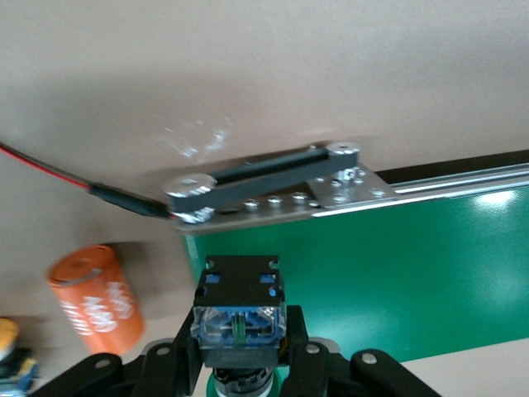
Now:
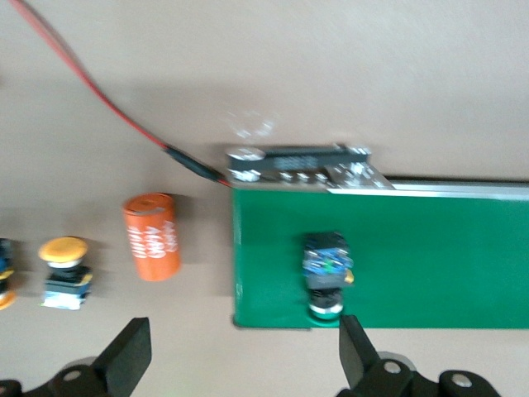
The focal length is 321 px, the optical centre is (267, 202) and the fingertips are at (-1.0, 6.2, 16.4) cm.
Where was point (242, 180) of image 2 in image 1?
[192, 223]
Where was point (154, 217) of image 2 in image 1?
[91, 283]
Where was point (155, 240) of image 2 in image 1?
[99, 311]
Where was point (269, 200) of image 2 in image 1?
[232, 243]
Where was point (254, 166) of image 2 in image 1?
[205, 201]
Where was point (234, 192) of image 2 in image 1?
[184, 240]
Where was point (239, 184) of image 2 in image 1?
[188, 228]
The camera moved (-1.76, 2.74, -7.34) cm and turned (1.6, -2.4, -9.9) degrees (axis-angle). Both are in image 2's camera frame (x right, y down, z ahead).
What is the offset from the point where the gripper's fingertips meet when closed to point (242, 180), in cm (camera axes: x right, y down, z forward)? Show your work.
Match in image 1: (192, 223)
Lens distortion: small
Without the rotation = (192, 223) rotated by (-1.6, 2.4, 9.9) degrees = (203, 220)
Parallax in y = 220 − 180 = 40 px
Pixels from centre = 220 − 202 = 18 px
Depth = (focal length × move down − pixels from centre × move ahead) ÷ parallax = (321 × 2.74 − 18 × (-7.34)) ÷ 40 = (879.54 − (-132.12)) ÷ 40 = 1011.66 ÷ 40 = 25.3 cm
Right of the camera = (x − centre x) × depth ÷ focal length = (242 − 267) × 25.3 ÷ 321 = -2.0 cm
Down from the camera = (y − centre y) × depth ÷ focal length = (180 − 202) × 25.3 ÷ 321 = -1.7 cm
From the fingertips = (right, down, depth) − fingertips = (-2.0, -1.7, 25.3) − (-1.0, 6.2, 16.4) = (-1.0, -7.9, 8.9) cm
Between the fingers? no
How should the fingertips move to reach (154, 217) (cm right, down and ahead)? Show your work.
Match in image 1: (91, 283)
Lens distortion: small
Without the rotation = (91, 283) rotated by (-1.6, 2.4, 9.9) degrees = (95, 261)
Parallax in x = 95 − 154 = -59 px
Pixels from centre = 95 − 267 = -172 px
Depth = (focal length × move right − pixels from centre × move ahead) ÷ parallax = (321 × (-1.76) − (-172) × (-7.34)) ÷ (-59) = (-564.96 − 1262.48) ÷ (-59) = -1827.44 ÷ (-59) = 31.0 cm
Right of the camera = (x − centre x) × depth ÷ focal length = (154 − 267) × 31.0 ÷ 321 = -10.9 cm
Down from the camera = (y − centre y) × depth ÷ focal length = (217 − 202) × 31.0 ÷ 321 = 1.4 cm
From the fingertips = (right, down, depth) − fingertips = (-10.9, 1.4, 31.0) − (-1.0, 6.2, 16.4) = (-9.9, -4.8, 14.6) cm
Between the fingers? no
